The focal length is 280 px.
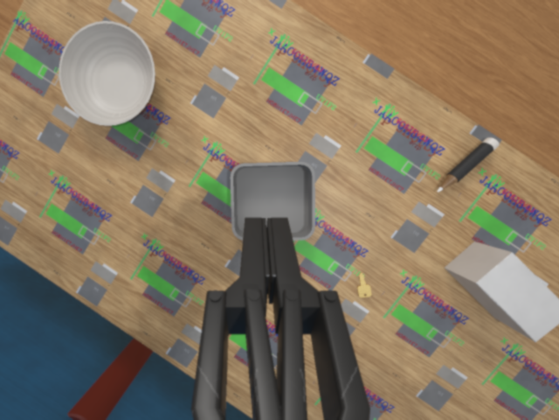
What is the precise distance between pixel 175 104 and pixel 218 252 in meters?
0.246

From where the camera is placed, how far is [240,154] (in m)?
0.432

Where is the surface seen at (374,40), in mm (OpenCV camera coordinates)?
(408, -758, 1294)

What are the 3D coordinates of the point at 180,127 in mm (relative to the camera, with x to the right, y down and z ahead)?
(-161, -132, 423)

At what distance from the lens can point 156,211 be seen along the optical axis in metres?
0.434

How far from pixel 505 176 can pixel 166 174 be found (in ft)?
1.692

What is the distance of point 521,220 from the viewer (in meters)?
0.461

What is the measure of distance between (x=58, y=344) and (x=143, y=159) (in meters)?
0.456

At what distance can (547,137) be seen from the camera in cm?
137.1

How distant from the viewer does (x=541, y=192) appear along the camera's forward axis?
1.504 feet

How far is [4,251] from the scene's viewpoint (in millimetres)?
640

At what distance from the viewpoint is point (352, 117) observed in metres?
0.435

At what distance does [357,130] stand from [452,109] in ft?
0.454

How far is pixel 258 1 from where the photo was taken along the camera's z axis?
41.2cm
